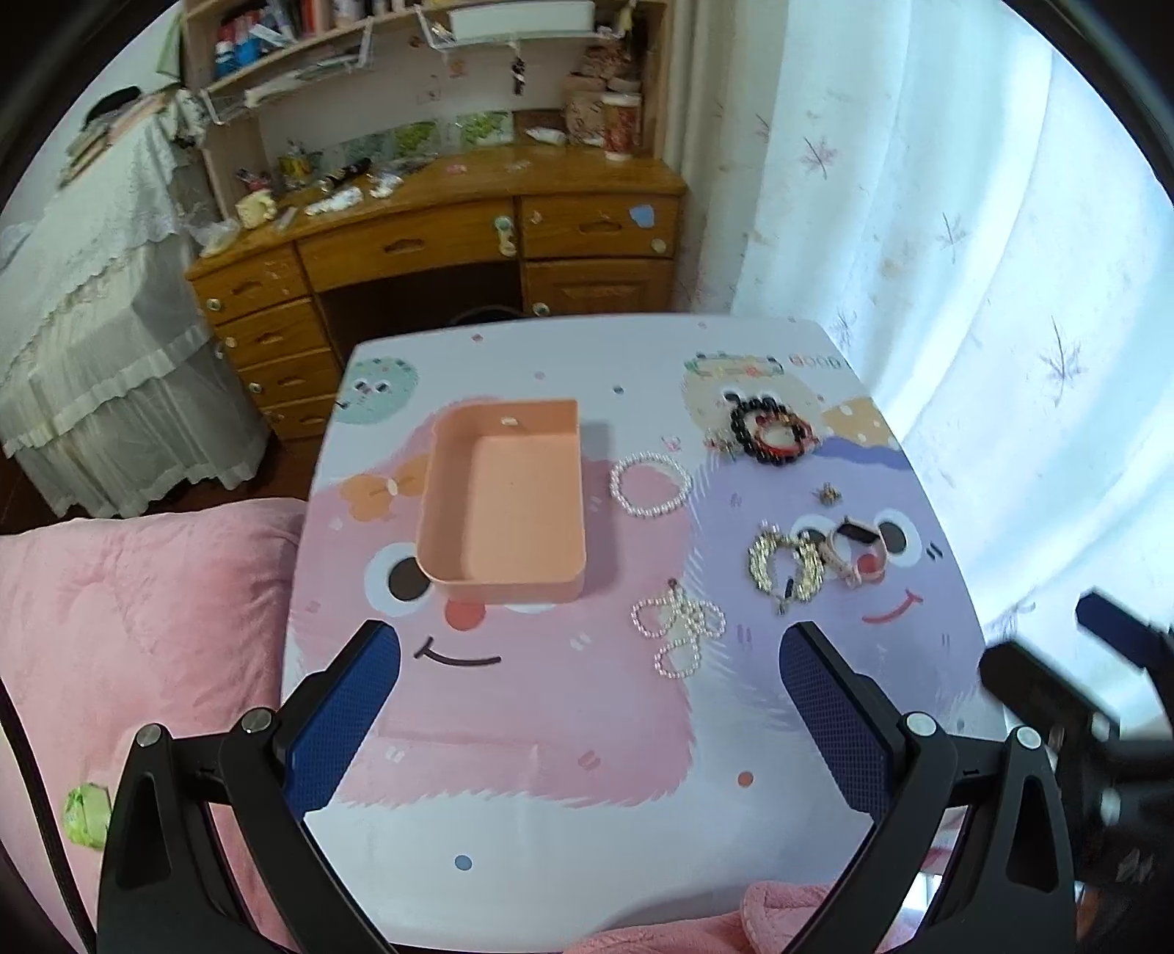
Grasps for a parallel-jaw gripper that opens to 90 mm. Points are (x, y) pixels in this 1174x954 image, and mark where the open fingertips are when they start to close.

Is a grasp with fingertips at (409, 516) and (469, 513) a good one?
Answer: Yes

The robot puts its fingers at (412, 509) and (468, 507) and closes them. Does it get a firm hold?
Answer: Yes

